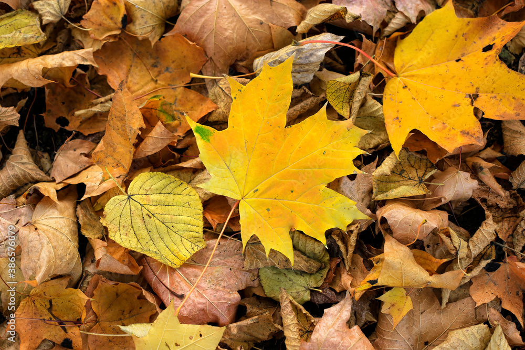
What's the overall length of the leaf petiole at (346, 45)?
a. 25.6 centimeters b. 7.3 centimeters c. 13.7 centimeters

b

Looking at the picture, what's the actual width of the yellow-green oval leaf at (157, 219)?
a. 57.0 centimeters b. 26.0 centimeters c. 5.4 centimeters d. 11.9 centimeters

c

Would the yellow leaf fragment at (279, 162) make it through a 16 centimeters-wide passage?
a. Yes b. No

a

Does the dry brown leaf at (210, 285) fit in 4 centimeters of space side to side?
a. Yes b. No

b

